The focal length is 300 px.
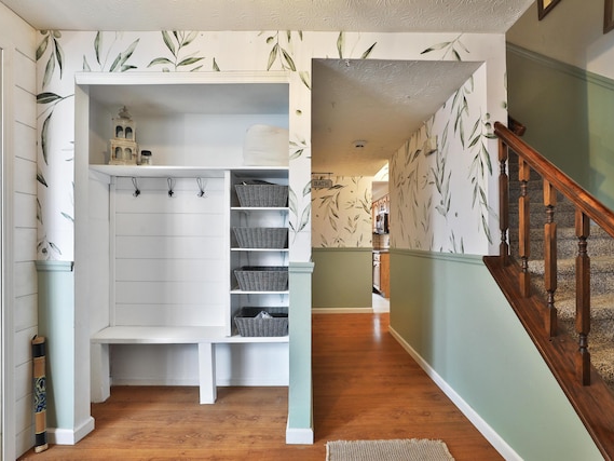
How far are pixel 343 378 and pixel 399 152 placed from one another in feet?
7.56

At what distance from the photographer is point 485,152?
1.69 m

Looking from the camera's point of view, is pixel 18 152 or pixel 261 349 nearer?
pixel 18 152

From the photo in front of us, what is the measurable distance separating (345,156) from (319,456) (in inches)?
111

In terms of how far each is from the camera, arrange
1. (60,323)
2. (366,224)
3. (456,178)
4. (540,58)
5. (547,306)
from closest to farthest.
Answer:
(547,306) → (60,323) → (456,178) → (540,58) → (366,224)

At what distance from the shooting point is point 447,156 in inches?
83.1

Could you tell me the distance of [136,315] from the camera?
2.09 meters

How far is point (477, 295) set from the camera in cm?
177

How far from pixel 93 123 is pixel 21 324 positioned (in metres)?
1.28

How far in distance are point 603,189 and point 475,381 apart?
5.06ft

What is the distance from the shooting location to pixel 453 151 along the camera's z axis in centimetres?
201

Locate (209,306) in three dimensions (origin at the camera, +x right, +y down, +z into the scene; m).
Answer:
(-0.70, 0.54, 2.12)

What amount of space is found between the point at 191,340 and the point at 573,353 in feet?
6.40

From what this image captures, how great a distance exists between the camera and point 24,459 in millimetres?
1487

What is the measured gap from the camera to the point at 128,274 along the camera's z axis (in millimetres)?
2104

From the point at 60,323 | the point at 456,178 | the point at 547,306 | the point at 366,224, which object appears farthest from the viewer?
the point at 366,224

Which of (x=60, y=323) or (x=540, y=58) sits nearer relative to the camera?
(x=60, y=323)

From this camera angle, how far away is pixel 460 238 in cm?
195

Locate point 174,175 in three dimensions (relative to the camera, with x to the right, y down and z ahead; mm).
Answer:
(-912, -378, 2030)

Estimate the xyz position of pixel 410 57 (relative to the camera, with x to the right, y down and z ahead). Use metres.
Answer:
(0.56, -0.94, 1.61)

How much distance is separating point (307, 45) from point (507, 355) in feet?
6.35

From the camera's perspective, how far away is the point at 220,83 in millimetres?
1642
